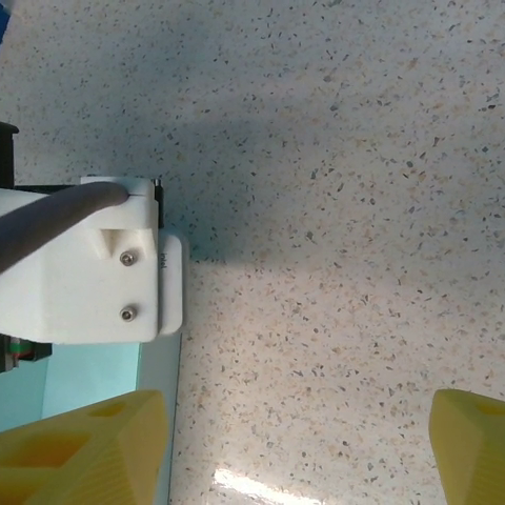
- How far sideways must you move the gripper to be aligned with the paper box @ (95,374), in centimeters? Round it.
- left by 12 centimeters
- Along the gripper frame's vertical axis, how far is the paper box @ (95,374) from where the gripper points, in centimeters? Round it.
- down by 10 centimeters
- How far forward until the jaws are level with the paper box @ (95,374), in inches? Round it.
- ~5 inches
